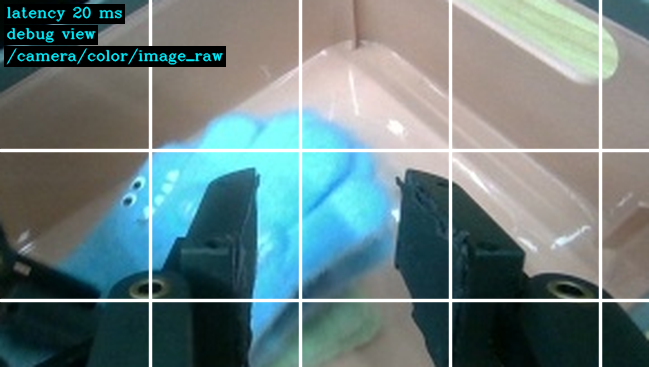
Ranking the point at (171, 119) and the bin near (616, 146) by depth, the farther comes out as the point at (171, 119).
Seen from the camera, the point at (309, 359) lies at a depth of 16.1 cm.
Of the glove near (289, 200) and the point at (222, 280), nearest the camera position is the point at (222, 280).
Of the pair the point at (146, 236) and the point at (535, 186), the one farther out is the point at (535, 186).
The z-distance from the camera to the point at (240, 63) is 23.9 cm.
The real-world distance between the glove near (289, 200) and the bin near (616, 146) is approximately 12.0 cm.
